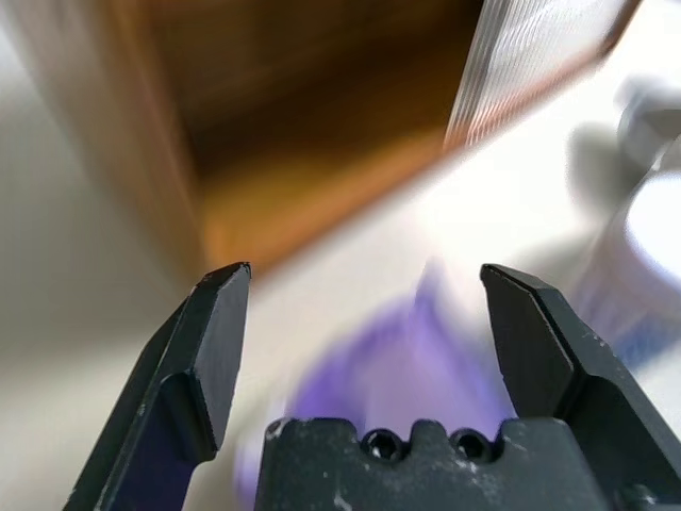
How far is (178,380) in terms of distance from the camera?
6.8 centimetres

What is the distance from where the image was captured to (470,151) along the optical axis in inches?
12.36

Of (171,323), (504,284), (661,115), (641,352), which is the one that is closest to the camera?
(171,323)

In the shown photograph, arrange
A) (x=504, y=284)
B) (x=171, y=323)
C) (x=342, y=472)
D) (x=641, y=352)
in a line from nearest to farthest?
1. (x=342, y=472)
2. (x=171, y=323)
3. (x=504, y=284)
4. (x=641, y=352)

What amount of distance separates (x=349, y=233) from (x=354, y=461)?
0.203 m

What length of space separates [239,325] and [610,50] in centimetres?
47.6

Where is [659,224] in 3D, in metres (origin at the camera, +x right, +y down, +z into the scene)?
(0.128, -0.013, 0.163)

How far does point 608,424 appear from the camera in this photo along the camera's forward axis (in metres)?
0.067

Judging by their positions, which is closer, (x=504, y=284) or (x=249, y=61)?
(x=504, y=284)

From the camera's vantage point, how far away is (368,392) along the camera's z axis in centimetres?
19.0

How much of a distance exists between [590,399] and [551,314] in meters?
0.017

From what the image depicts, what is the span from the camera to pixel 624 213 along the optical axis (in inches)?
6.76

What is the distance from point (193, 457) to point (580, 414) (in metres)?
0.070

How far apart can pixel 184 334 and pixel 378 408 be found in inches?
5.14

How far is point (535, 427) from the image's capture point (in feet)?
0.203

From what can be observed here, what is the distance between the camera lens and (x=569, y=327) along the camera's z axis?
7.7 cm

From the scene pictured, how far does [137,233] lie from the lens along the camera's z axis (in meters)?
0.249

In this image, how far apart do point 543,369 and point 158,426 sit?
6.9 cm

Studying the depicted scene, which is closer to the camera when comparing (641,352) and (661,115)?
(641,352)

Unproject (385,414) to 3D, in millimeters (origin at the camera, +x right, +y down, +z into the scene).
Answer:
(21, 70, 184)

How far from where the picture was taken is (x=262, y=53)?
31.9 cm

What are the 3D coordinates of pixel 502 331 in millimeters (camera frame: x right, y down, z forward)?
(40, 18, 101)

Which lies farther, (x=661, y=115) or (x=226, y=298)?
(x=661, y=115)
